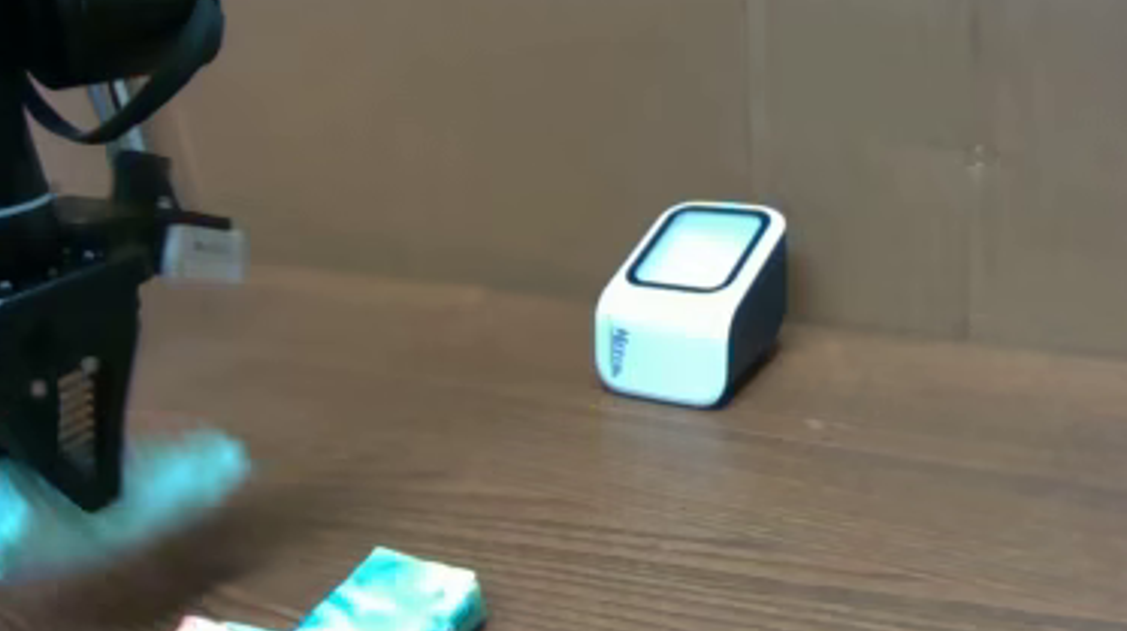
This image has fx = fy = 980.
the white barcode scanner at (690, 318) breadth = 11.8 centimeters.
